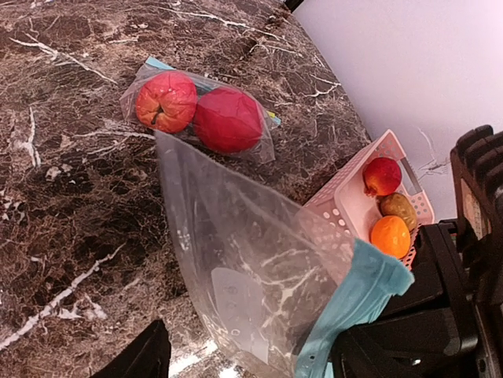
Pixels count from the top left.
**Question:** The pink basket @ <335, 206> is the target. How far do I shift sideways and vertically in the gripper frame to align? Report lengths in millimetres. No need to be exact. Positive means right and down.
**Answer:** 99, 48

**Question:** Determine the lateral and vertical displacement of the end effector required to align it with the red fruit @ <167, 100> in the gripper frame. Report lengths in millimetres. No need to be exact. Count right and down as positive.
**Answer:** -78, -67

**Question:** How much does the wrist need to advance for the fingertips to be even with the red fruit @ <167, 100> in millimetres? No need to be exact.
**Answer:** 193

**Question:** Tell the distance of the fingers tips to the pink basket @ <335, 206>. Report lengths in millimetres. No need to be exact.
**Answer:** 225

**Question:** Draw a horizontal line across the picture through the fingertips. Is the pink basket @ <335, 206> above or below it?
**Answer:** above

